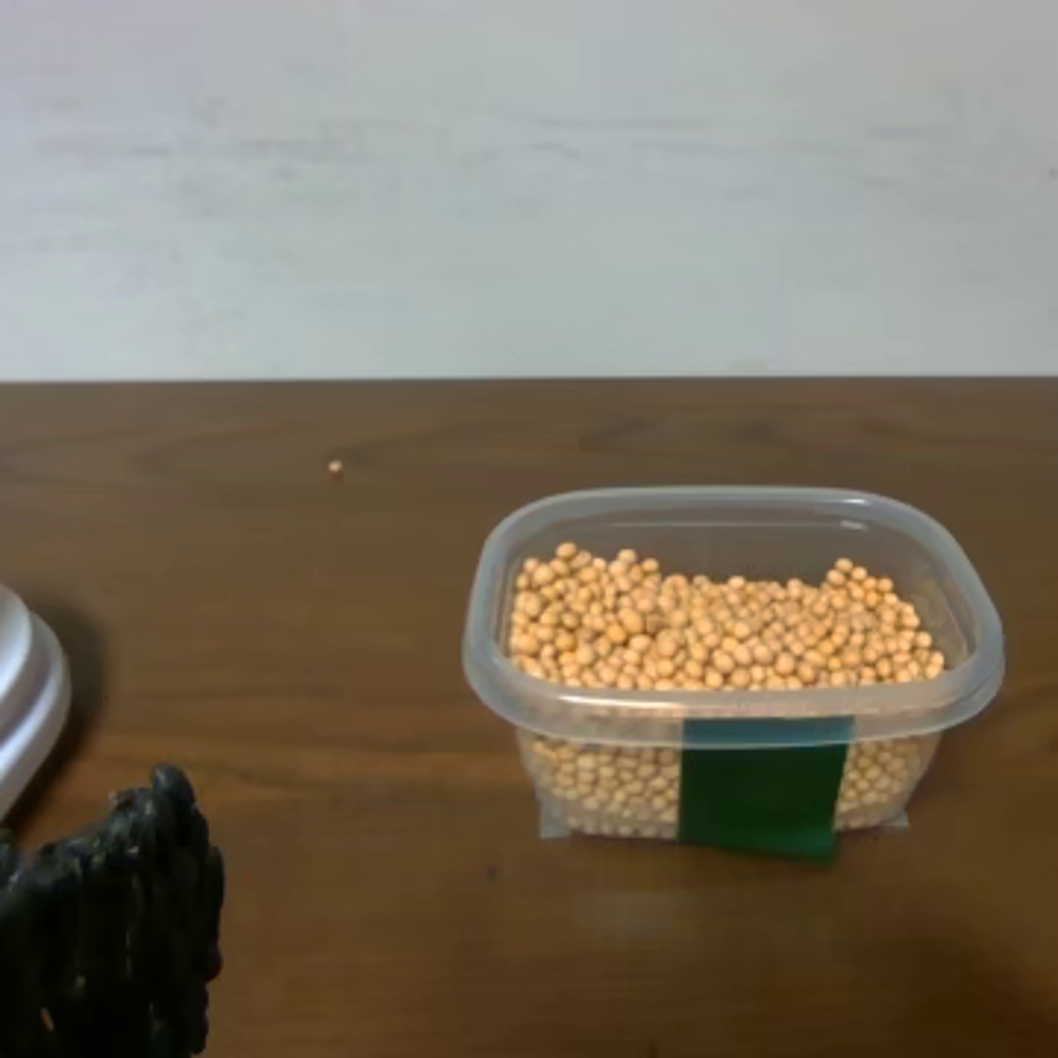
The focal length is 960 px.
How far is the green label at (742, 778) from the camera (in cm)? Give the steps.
Real span ≈ 4.5 cm
Opposite edges: (683, 772), (838, 790)
Span in the image = √((838 − 683)² + (790 − 772)²) = 156 px
Depth = focal length × real span ÷ span in the image = 960 × 4.5 ÷ 156 = 27.7 cm
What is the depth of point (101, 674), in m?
0.368
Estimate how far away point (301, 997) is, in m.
0.258
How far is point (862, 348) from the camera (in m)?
0.625
